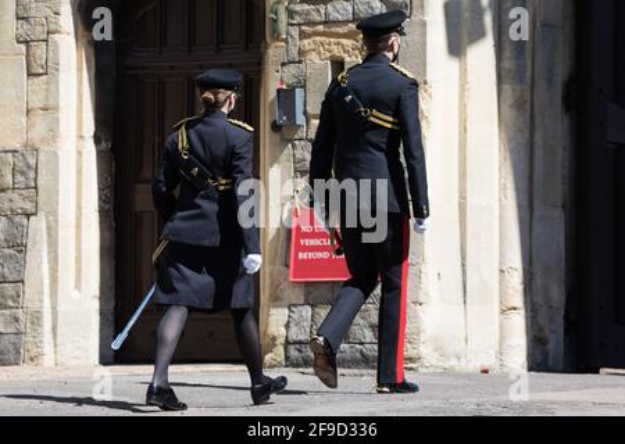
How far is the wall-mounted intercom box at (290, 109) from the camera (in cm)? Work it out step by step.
Endpoints: (290, 87), (290, 125)
Physical size ≈ 25.6 cm
Size in pixels = 125 − 87 = 38 px
Focal length ≈ 3640 px
Distance from the camera = focal length × physical size ÷ size in pixels = 3640 × 25.6 ÷ 38 = 2452.2 cm
